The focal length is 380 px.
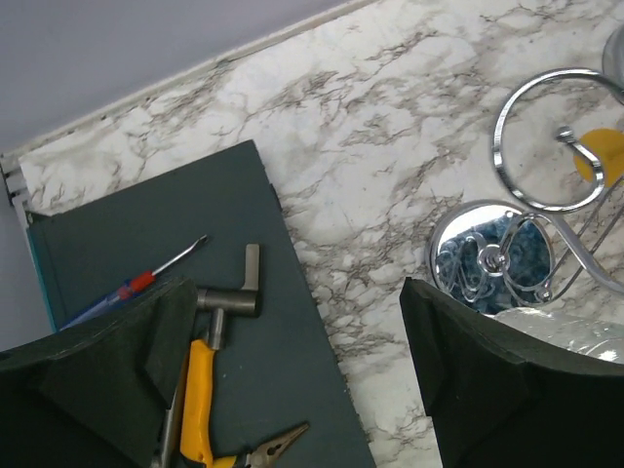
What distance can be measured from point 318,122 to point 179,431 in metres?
0.392

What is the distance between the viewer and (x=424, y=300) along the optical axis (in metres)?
0.123

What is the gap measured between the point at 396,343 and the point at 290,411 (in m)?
0.144

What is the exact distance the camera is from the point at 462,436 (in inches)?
3.67

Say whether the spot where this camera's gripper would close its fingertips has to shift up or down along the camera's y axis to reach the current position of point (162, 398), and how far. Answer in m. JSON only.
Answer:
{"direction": "down", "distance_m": 0.031}

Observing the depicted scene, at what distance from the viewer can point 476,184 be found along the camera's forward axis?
47.1 cm

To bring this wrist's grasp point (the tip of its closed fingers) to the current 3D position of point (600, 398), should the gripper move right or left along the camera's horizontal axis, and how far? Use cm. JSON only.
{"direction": "right", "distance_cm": 4.3}

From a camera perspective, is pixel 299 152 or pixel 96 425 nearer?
pixel 96 425

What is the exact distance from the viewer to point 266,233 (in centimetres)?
43.1

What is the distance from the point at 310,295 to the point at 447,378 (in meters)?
0.320

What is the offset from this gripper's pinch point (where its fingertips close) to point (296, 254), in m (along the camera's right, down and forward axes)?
(-0.014, -0.001, 0.278)

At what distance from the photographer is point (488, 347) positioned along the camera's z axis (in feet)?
0.262

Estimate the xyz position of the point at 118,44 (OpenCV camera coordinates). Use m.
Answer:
(-0.228, -0.225, 0.438)

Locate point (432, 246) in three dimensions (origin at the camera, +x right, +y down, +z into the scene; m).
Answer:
(0.139, 0.009, 0.453)

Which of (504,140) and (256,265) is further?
(504,140)

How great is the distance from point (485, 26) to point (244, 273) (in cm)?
44.6

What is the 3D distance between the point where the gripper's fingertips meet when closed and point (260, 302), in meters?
0.277

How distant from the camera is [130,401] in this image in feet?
0.323

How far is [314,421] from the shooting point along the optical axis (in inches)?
15.81

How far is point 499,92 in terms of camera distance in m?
0.486

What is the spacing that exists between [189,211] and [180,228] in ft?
0.073

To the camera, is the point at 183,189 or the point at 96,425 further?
the point at 183,189

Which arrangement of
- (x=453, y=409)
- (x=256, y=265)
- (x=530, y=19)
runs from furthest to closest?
(x=530, y=19), (x=256, y=265), (x=453, y=409)

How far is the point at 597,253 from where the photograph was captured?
1.486 feet

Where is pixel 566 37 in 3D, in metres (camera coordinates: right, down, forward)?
(0.328, -0.262, 0.492)

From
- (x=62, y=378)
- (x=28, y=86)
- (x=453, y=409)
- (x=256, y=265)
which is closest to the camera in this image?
(x=62, y=378)

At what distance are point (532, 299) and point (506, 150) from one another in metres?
0.185
